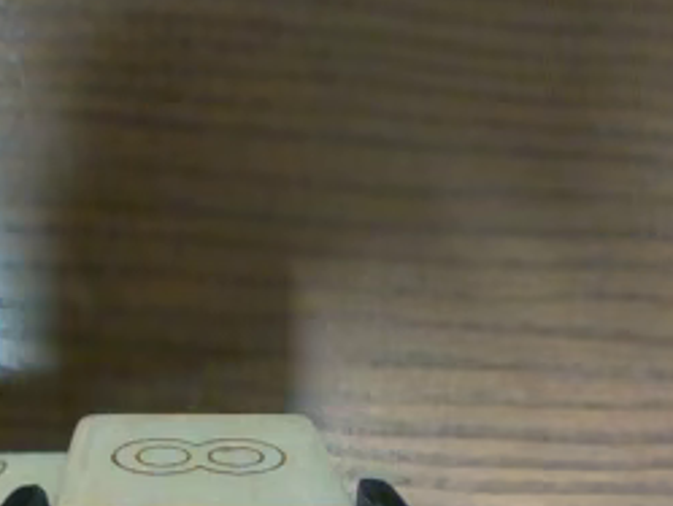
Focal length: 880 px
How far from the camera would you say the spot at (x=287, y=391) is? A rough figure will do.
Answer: 0.13 m
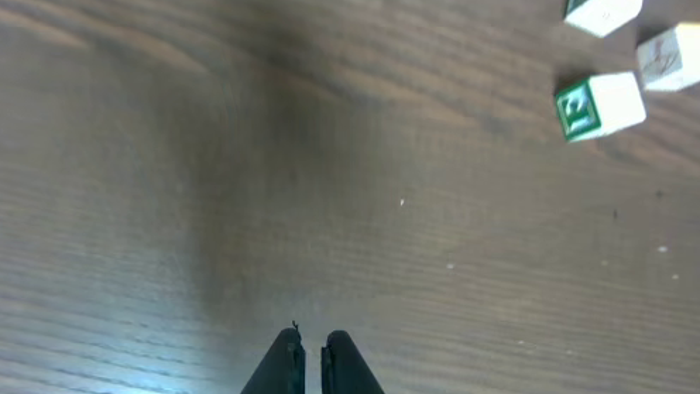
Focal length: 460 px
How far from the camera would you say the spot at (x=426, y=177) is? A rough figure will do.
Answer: 0.26 m
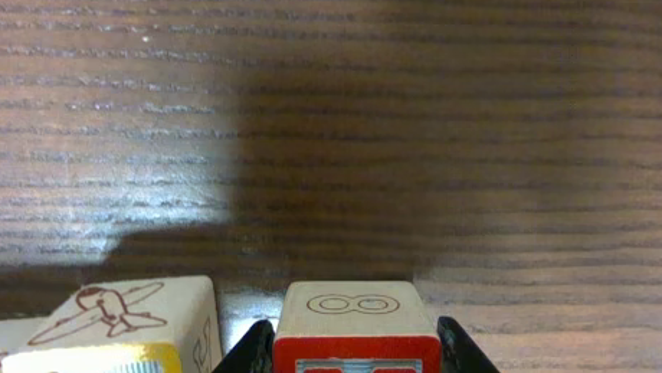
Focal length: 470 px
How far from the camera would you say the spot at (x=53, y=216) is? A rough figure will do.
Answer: 0.11 m
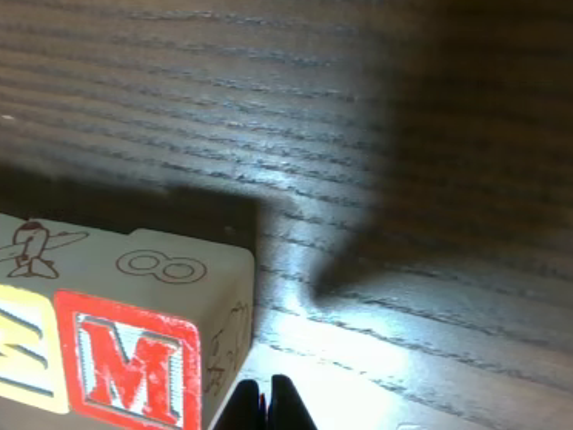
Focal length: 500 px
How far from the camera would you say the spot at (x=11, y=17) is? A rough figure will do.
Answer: 0.11 m
